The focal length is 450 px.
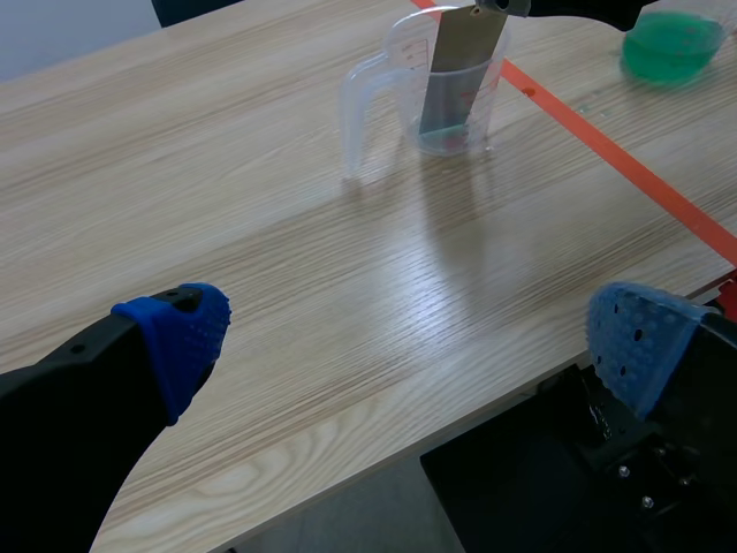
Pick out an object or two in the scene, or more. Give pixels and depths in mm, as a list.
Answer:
- cup (443, 80): 307 mm

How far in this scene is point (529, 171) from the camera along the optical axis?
363 millimetres

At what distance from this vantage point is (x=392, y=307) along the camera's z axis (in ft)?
1.016

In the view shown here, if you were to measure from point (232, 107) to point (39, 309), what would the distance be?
25.4 cm

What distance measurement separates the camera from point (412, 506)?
0.860m

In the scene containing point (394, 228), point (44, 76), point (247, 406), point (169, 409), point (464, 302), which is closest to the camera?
point (169, 409)

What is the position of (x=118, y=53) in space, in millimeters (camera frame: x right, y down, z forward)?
(-309, -282, 545)

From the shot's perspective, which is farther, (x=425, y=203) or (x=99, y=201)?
(x=99, y=201)

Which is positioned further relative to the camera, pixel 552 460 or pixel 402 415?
pixel 552 460

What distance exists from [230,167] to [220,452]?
0.819ft

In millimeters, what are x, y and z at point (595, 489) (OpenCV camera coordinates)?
(212, 194, 426)

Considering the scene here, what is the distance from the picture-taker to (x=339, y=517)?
86.3cm

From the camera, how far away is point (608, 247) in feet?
1.035

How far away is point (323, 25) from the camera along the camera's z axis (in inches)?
20.66

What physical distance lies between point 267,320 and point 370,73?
0.192 metres

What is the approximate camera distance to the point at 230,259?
348mm

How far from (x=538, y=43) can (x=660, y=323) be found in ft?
1.534

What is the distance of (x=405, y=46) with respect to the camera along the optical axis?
36.4 cm
